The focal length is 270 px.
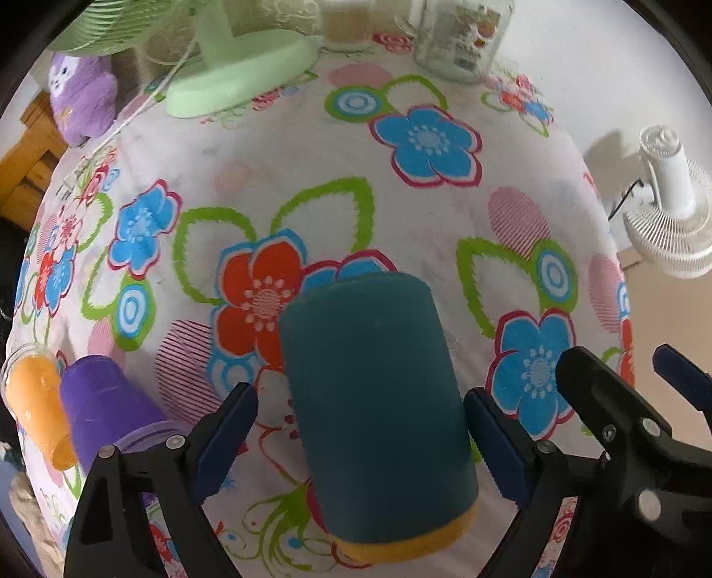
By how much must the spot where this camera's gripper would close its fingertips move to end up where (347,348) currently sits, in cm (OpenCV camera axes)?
(-0.3, -2.2, -4.3)

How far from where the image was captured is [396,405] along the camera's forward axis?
83 millimetres

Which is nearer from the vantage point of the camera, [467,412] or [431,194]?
[467,412]

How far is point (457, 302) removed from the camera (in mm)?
141

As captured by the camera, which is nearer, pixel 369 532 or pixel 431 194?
pixel 369 532

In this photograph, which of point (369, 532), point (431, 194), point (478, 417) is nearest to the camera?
point (369, 532)

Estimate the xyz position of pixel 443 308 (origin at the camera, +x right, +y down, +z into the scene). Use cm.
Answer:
(4.5, -0.1, 14.0)

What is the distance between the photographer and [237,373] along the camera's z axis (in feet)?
0.432

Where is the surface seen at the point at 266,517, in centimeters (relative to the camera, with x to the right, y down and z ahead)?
(-5.2, 11.8, 11.6)

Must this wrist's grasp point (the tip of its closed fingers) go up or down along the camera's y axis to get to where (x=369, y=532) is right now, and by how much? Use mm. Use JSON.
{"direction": "down", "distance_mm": 42}

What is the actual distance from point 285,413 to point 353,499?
0.064 meters

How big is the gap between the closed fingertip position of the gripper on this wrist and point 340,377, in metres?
0.046

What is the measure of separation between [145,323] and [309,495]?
14.2cm

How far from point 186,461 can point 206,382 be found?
0.253ft

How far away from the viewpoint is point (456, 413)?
0.302ft

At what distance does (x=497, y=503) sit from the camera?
11.8cm

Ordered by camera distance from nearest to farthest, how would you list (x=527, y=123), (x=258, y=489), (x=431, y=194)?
1. (x=258, y=489)
2. (x=431, y=194)
3. (x=527, y=123)

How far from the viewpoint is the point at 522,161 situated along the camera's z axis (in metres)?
0.165

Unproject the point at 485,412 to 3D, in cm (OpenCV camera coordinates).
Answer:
(4.6, 3.7, 8.7)

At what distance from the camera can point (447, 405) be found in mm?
90

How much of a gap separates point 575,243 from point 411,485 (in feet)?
0.643

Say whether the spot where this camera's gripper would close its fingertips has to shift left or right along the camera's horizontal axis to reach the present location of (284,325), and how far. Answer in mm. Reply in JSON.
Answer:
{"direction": "left", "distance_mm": 27}

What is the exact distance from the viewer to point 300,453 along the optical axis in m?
0.125

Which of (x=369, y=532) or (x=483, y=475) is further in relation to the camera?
(x=483, y=475)

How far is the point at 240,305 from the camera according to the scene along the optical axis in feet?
0.455

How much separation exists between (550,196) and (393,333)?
0.181 m

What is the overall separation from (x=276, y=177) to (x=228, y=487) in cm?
19.0
